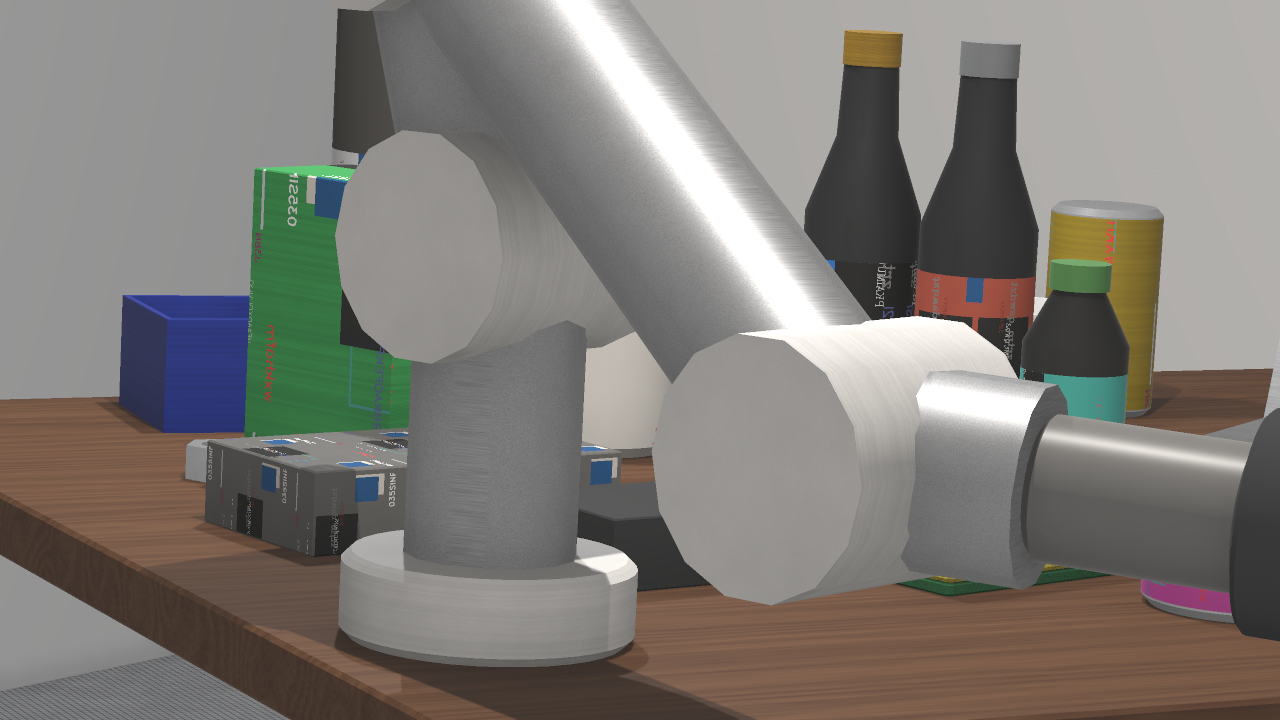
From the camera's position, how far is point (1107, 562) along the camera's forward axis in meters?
1.331

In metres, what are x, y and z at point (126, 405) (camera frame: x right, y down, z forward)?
(-0.280, 0.025, 2.169)

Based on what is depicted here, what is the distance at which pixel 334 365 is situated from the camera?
6.332 ft

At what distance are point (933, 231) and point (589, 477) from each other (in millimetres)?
248

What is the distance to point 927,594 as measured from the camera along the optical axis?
69.23 inches

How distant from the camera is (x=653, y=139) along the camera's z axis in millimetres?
1448

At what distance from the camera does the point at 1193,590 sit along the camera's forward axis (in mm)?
1731

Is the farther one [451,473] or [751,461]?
[451,473]

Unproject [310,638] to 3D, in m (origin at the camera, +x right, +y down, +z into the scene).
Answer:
(-0.133, 0.112, 1.599)

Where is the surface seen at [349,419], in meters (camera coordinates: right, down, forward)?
(-0.141, 0.029, 1.925)

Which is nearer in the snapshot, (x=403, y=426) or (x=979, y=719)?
(x=979, y=719)

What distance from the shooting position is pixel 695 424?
1.358m

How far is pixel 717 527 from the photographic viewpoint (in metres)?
1.355

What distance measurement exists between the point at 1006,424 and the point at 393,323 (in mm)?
329

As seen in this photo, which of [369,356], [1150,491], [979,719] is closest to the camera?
[1150,491]

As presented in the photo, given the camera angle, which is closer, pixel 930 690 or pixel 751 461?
pixel 751 461

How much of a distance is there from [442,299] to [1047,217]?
336.9cm

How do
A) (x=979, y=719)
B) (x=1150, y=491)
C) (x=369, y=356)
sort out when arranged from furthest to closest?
(x=369, y=356), (x=979, y=719), (x=1150, y=491)

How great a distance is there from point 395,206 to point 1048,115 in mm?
3352

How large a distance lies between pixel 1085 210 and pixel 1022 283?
1.089ft

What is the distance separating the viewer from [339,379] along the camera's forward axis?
6.326 ft

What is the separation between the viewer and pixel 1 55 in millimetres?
4795

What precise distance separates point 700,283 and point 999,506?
0.480 feet
